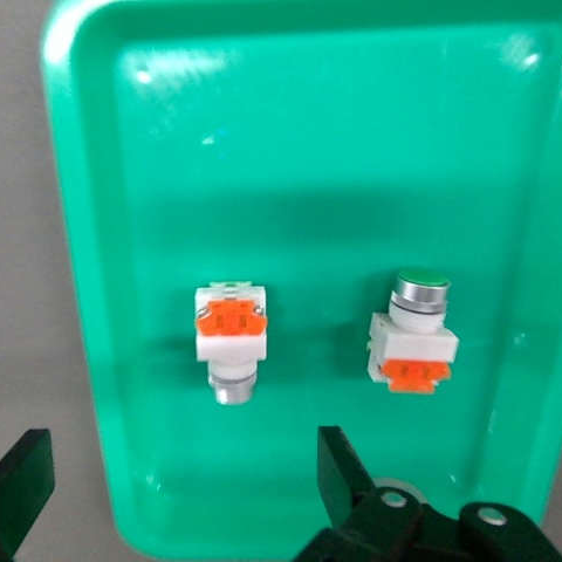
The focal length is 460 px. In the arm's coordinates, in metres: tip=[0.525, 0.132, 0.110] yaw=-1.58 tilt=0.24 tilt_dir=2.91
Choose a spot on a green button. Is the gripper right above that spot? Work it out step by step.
Green button: pixel (418, 275)
Spot straight below the gripper: (203, 357)
Offset right in the picture: about 0.115 m
Offset up in the picture: about 0.037 m
Picture right, in the arm's axes = (cos(yaw), sin(yaw)) = (cos(-1.58), sin(-1.58)) = (-0.009, -1.000)
Picture up, in the arm's axes = (-sin(yaw), cos(yaw)) = (1.000, -0.009)
Move = offset right * picture right + offset up * picture up = 0.115 * (-0.009, -1.000) + 0.037 * (1.000, -0.009) = (0.036, -0.115) m
New position = tip + move = (0.525, 0.132) + (0.036, -0.115) = (0.561, 0.017) m
Distance to move = sqrt(0.036^2 + (-0.115)^2) = 0.121 m
Lined up (within 0.02 m)? 0.121 >= 0.02, so no
